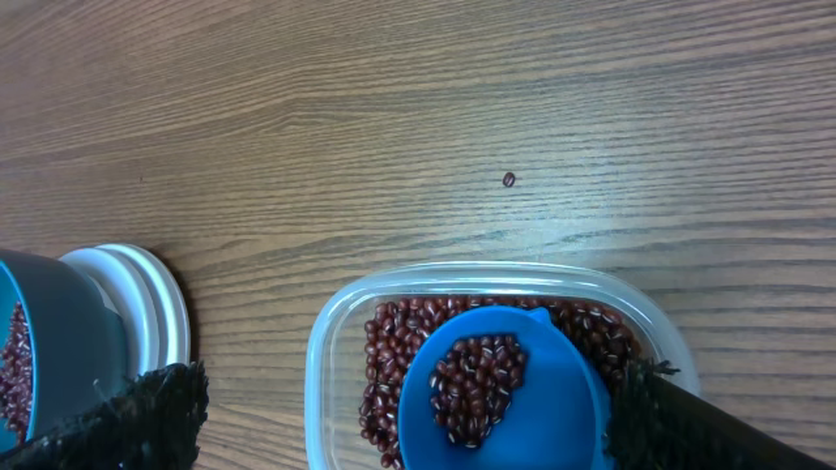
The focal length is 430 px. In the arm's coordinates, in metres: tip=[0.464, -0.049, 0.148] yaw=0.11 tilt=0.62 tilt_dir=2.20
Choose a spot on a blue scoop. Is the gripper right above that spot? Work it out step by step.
Blue scoop: pixel (546, 436)
Where the gripper would land: (492, 330)
Offset right in the image ≈ 0.023 m
Offset up in the image ≈ -0.048 m
Image right, in the arm's axes = (cos(yaw), sin(yaw)) = (cos(0.11), sin(0.11)) = (0.994, 0.110)
Image up, in the arm's axes = (-sin(yaw), cos(yaw)) = (-0.110, 0.994)
Move = offset right * image right + offset up * image up = 0.023 * (0.994, 0.110) + (-0.048) * (-0.110, 0.994) = (0.028, -0.045) m
Target = tip + move = (0.464, -0.049) + (0.028, -0.045) = (0.492, -0.094) m
Distance to move = sqrt(0.028^2 + (-0.045)^2) = 0.053 m
Lined up (within 0.02 m)? 0.053 >= 0.02, so no
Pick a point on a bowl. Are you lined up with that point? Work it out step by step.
Bowl: pixel (76, 333)
Where the gripper would land: (492, 330)
Offset right in the image ≈ -0.240 m
Offset up in the image ≈ -0.011 m
Image right, in the arm's axes = (cos(yaw), sin(yaw)) = (cos(0.11), sin(0.11)) = (0.994, 0.110)
Image up, in the arm's axes = (-sin(yaw), cos(yaw)) = (-0.110, 0.994)
Move = offset right * image right + offset up * image up = -0.240 * (0.994, 0.110) + (-0.011) * (-0.110, 0.994) = (-0.237, -0.037) m
Target = tip + move = (0.464, -0.049) + (-0.237, -0.037) = (0.227, -0.086) m
Distance to move = sqrt((-0.237)^2 + (-0.037)^2) = 0.240 m
Lined up (within 0.02 m)? 0.240 >= 0.02, so no
